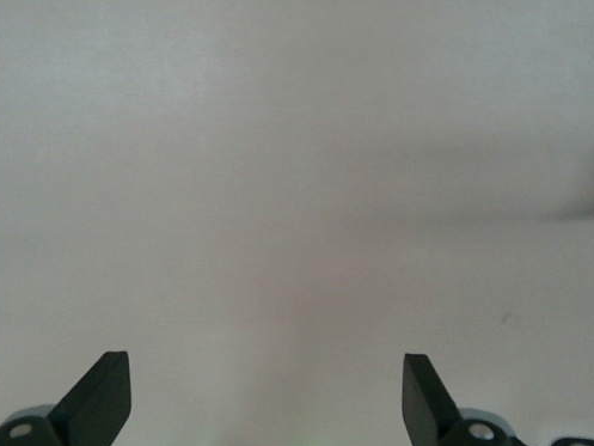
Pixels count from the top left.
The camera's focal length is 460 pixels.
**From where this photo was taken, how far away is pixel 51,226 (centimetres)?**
About 63.1 centimetres

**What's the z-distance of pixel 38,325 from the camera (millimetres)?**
About 668 millimetres

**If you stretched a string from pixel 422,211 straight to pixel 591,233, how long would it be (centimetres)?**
About 24.2 centimetres

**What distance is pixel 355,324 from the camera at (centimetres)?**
About 67.4 centimetres

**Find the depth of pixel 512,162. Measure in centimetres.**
About 61.8 centimetres

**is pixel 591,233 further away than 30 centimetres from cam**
Yes

